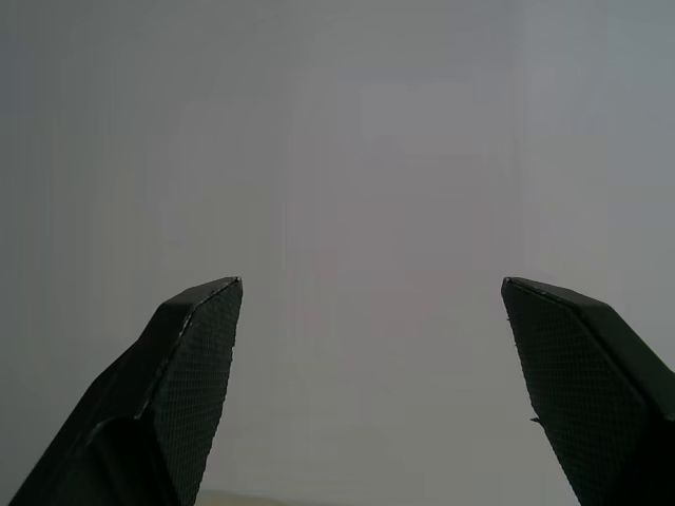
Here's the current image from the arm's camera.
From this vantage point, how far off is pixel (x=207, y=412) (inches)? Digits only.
3.1
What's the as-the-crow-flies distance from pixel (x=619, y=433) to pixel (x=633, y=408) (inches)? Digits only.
0.2
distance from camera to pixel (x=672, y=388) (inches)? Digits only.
2.4
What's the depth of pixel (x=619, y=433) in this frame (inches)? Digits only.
2.4
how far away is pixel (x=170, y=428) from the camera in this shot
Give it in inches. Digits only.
2.5
